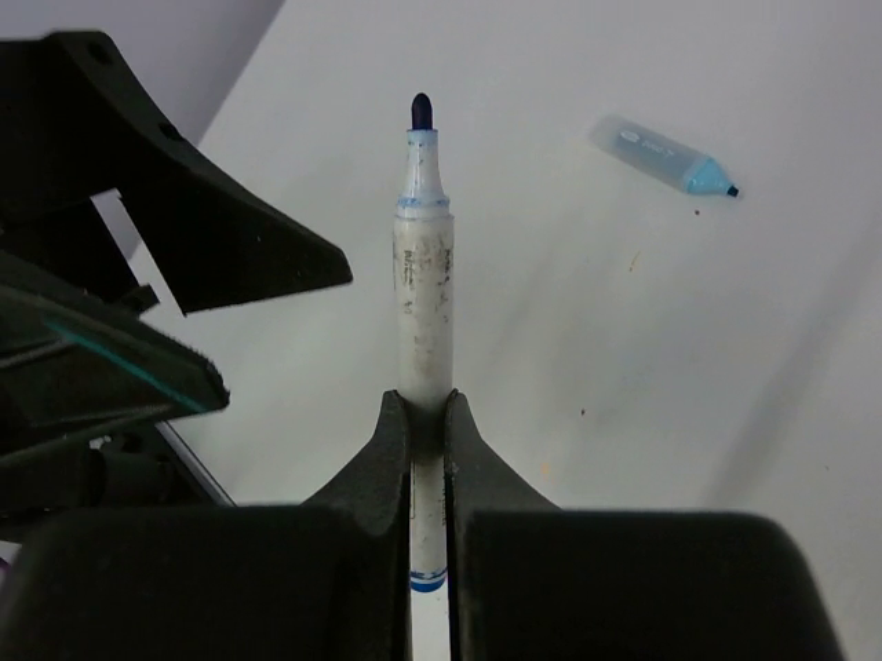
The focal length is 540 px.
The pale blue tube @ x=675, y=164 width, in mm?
24
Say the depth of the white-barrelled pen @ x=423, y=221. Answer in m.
0.121
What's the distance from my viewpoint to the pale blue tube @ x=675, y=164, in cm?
32.4
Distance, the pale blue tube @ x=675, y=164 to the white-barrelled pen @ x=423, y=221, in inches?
10.3
